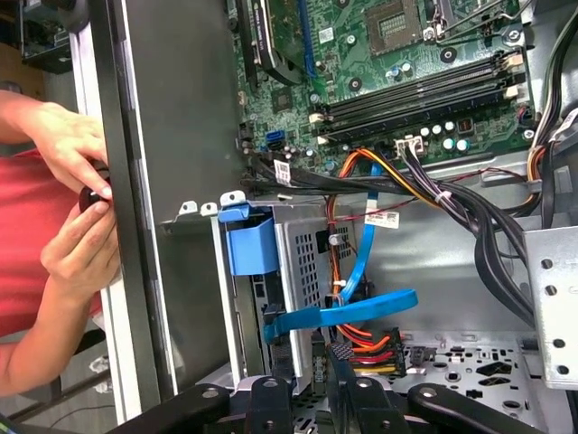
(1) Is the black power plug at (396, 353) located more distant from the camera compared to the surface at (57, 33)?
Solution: Nope.
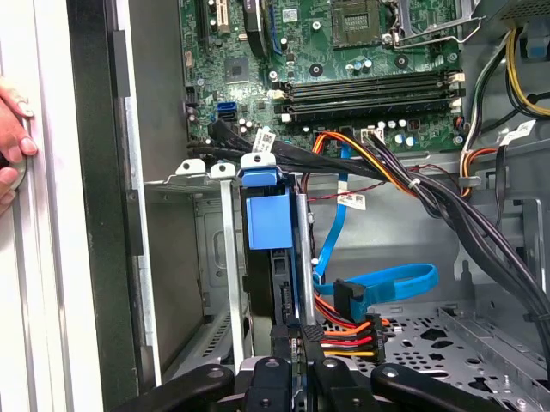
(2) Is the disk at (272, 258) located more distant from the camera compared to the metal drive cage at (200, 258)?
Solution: Nope.
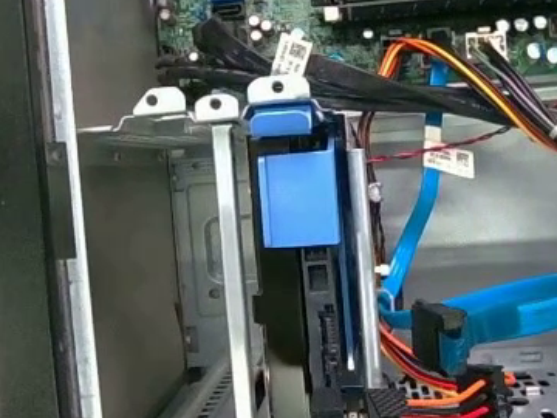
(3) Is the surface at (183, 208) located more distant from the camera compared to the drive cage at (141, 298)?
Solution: Yep.
